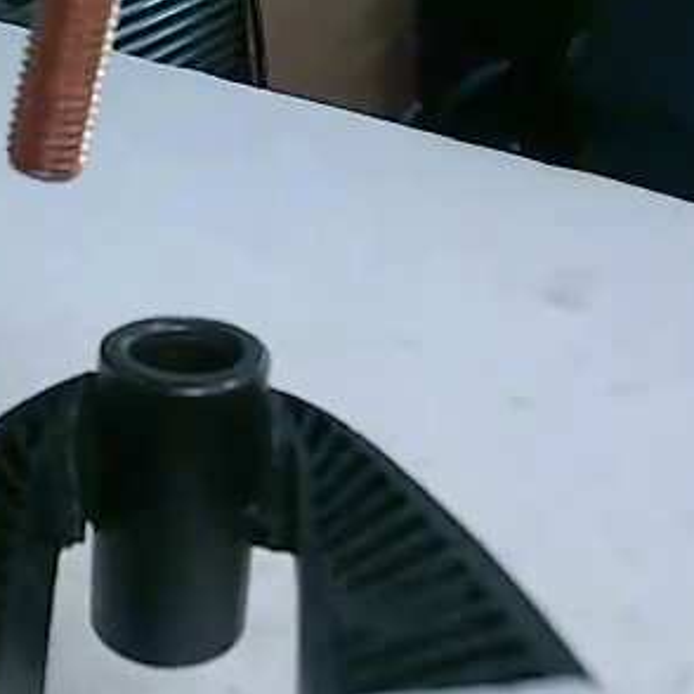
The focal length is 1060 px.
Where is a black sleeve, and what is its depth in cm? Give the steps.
Location: (175, 473)
Opposite edges: (174, 667), (185, 318)
Size in the image = √((185 - 174)² + (667 - 318)²) = 349 px
True size ≈ 4.2 cm
Distance from the camera = focal length · true size / size in the image = 1060 · 4.2 / 349 = 12.8 cm
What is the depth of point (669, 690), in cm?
24.3
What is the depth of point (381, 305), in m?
0.375
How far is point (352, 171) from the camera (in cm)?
46.8
